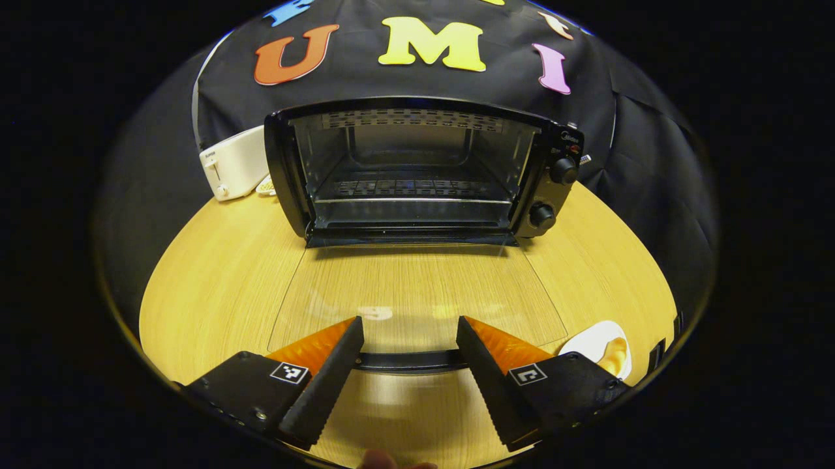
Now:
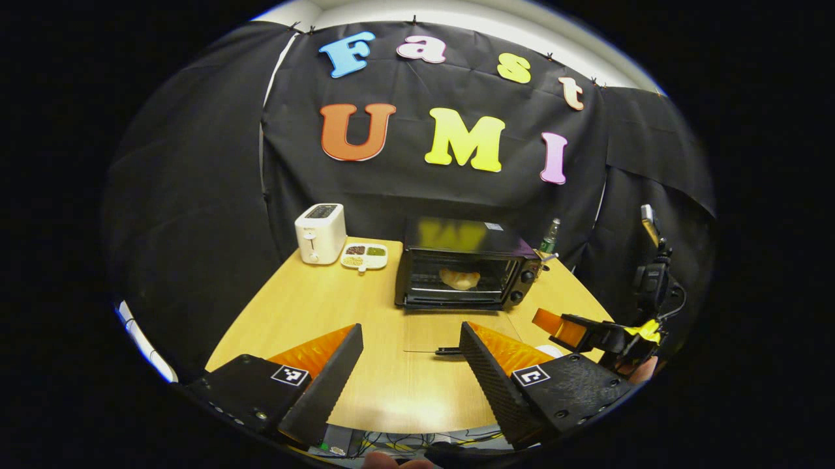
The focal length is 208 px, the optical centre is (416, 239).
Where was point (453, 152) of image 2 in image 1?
[417, 52]
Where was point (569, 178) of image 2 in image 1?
[575, 91]
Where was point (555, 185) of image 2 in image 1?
[559, 96]
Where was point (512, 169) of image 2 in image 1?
[500, 70]
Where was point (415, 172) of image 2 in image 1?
[366, 78]
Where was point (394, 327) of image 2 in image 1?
[294, 287]
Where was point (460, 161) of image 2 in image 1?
[428, 60]
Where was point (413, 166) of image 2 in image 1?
[363, 72]
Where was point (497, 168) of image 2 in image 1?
[480, 67]
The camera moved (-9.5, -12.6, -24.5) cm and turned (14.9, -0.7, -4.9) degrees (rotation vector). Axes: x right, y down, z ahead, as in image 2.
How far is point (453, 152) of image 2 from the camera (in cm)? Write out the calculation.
In image 1: (417, 52)
Lens distortion: too large to triangulate
Depth by eye ~ 77.7 cm
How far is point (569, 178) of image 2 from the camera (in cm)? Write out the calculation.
In image 1: (575, 91)
Lens distortion: too large to triangulate
Depth by eye ~ 79.1 cm
